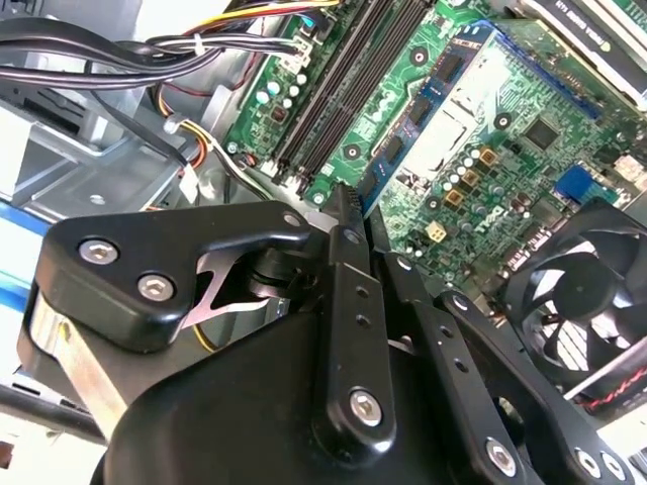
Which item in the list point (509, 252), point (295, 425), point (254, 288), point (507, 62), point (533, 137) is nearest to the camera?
point (295, 425)

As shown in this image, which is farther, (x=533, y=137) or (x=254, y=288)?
(x=533, y=137)

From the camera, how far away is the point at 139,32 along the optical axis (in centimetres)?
26.3

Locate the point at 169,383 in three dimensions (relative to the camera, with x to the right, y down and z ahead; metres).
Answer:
(-0.024, 0.023, 0.063)

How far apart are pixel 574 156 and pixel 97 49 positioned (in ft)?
0.999

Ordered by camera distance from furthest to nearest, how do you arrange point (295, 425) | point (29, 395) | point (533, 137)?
point (533, 137) → point (29, 395) → point (295, 425)

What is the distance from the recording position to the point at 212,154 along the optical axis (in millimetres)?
294

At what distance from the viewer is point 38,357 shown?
0.081 m

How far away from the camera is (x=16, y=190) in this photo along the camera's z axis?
150 millimetres

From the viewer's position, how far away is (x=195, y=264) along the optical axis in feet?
0.277

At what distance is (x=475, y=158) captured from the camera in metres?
0.285

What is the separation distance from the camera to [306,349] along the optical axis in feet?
0.268

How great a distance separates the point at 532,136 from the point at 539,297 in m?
0.112

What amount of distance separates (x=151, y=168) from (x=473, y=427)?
197 millimetres

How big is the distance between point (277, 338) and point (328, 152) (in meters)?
0.216

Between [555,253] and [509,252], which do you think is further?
[509,252]

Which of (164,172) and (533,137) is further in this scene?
(533,137)

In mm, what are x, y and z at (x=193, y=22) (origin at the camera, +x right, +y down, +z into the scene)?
(-84, -141, 259)

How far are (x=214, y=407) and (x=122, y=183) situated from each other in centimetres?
15.9

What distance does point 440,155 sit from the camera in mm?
281

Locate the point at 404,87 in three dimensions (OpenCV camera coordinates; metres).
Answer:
(0.055, -0.100, 0.264)

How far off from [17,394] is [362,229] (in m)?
0.183

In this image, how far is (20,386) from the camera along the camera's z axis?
7.37 inches
